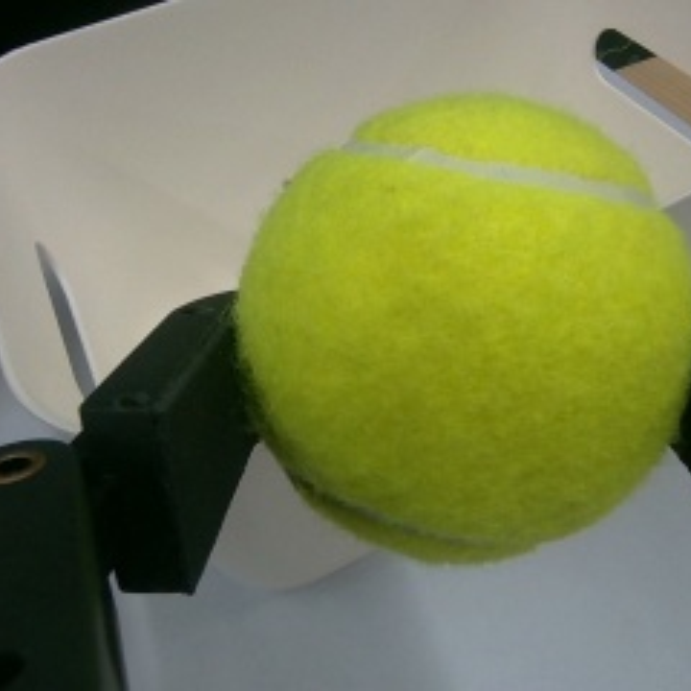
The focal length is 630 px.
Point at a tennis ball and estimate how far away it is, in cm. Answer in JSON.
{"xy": [467, 297], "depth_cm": 7.1}
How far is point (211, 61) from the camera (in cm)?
26.0
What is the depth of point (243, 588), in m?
0.25
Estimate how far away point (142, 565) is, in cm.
7.5
